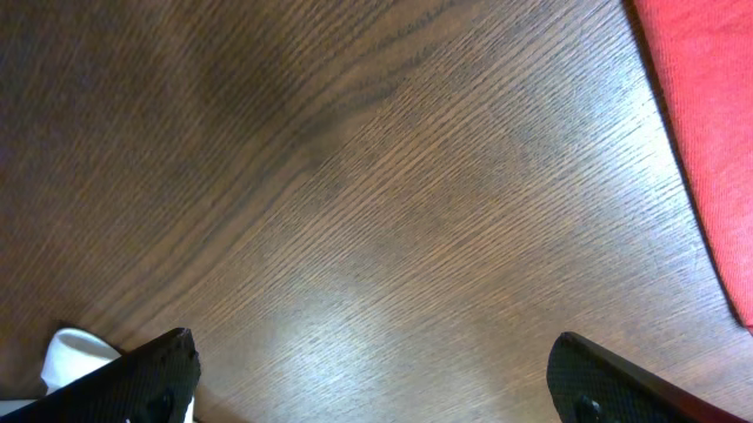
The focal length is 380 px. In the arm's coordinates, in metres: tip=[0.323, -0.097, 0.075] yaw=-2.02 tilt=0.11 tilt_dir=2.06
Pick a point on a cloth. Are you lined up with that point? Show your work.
Cloth: at (699, 29)
Going straight down, the gripper lands at: (386, 193)
Offset right in the picture ≈ 0.102 m
Offset up in the picture ≈ 0.068 m
Picture right, in the arm's axes = (cos(yaw), sin(yaw)) = (cos(-2.02), sin(-2.02)) = (-0.434, -0.901)
Picture up, in the arm's axes = (-sin(yaw), cos(yaw)) = (0.901, -0.434)
Move = offset right × picture right + offset up × picture up = 0.102 × (-0.434, -0.901) + 0.068 × (0.901, -0.434) = (0.017, -0.121) m
New position = tip + move = (0.323, -0.097) + (0.017, -0.121) = (0.340, -0.218) m
Length of the move = √(0.017² + (-0.121)²) = 0.122 m
Lined up (within 0.02 m)? 0.122 ≥ 0.02, so no
